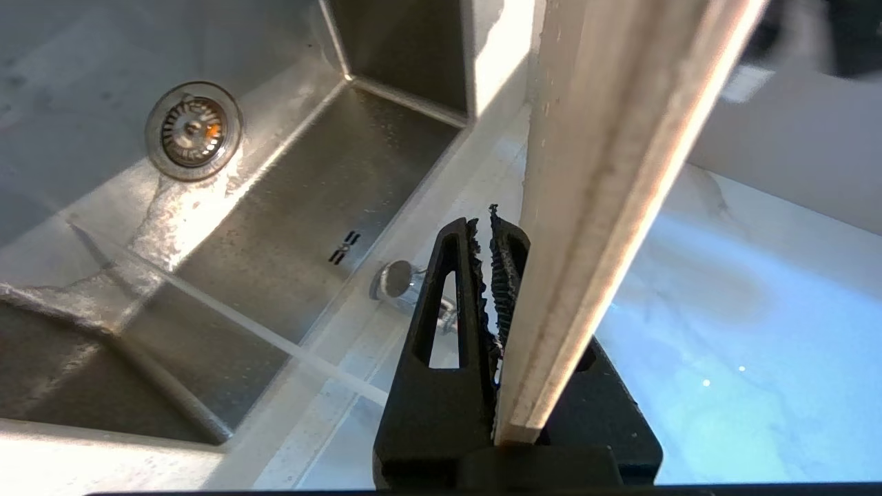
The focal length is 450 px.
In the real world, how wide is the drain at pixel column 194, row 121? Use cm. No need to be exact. The drain at pixel column 194, row 121: about 12 cm.
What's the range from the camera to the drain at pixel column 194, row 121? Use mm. Around 497 mm.
